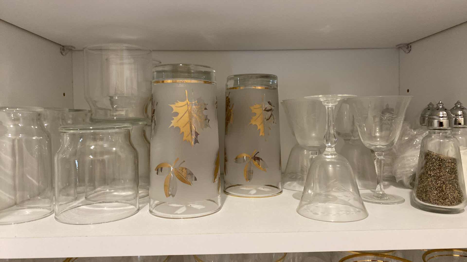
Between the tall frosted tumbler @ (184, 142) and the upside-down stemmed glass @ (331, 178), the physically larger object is the tall frosted tumbler.
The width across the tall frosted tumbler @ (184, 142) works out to 60 millimeters.
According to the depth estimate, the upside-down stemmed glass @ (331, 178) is 367 millimeters from the camera.
